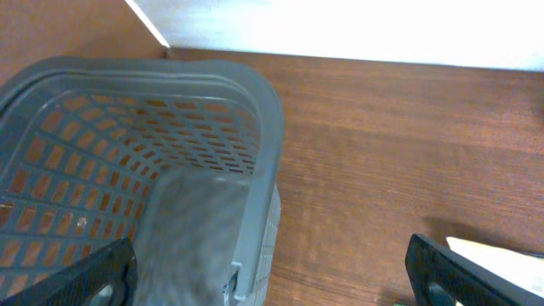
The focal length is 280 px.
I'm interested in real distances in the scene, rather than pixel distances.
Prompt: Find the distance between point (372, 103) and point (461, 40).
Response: 16.7 centimetres.

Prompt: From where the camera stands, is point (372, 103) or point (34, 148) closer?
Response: Point (34, 148).

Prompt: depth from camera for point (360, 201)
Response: 44.6 centimetres.

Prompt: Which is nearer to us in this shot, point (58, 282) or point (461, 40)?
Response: Point (58, 282).

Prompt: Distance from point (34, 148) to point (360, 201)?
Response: 43.7 centimetres.

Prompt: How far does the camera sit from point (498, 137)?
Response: 43.7 centimetres.

